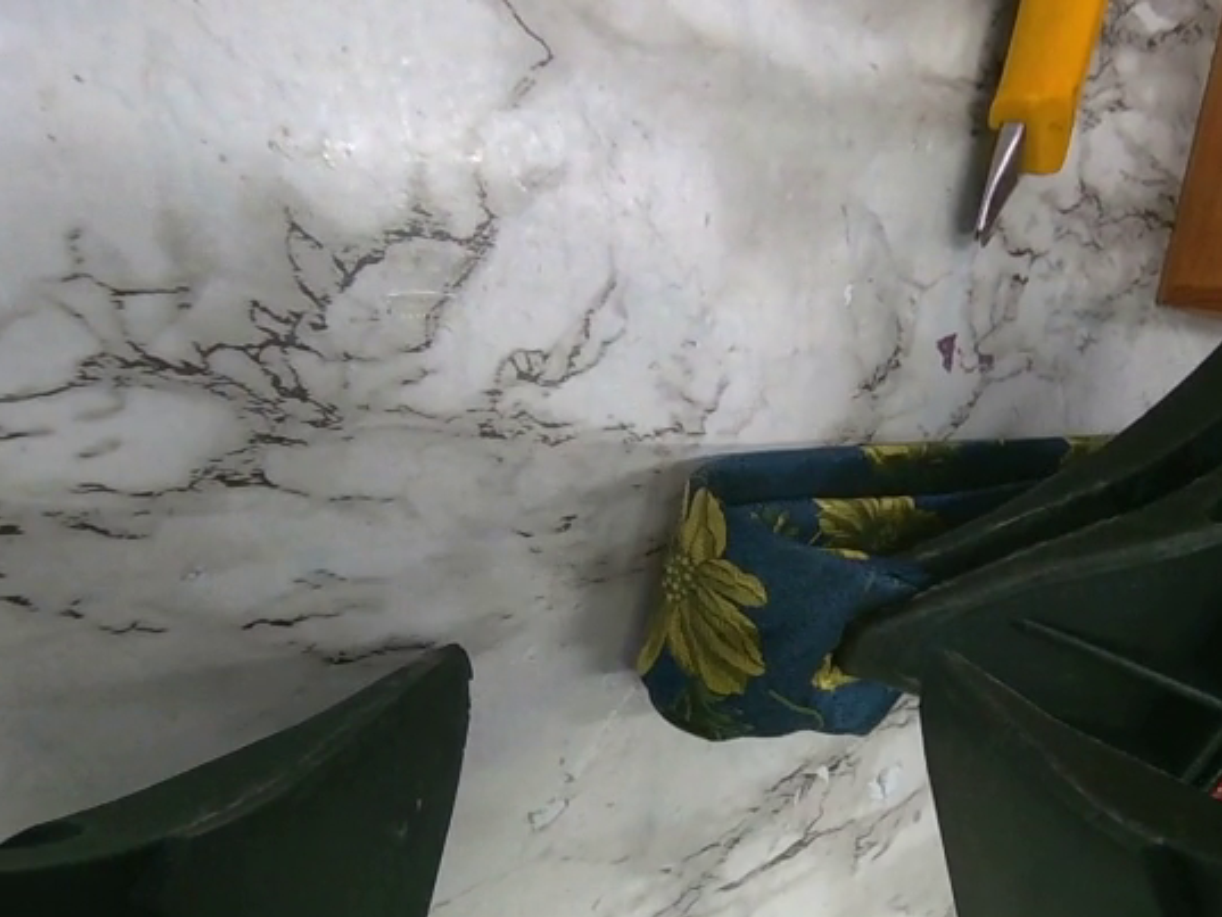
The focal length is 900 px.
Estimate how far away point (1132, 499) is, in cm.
19.0
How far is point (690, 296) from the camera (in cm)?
16.5
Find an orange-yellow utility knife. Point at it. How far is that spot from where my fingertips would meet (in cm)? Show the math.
Where the fingertips would meet: pixel (692, 670), depth ≈ 14.9 cm
Orange-yellow utility knife: pixel (1036, 103), depth ≈ 18.5 cm
Ahead = object depth − fingertip depth = 18.5 − 14.9 = 3.6 cm
Right of the fingertips ≈ 7.0 cm
Down from the fingertips ≈ -11.4 cm
Straight-line distance = √(ahead² + right² + down²) = √(3.6² + 7.0² + (-11.4)²) = 13.9 cm
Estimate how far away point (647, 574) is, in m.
0.18
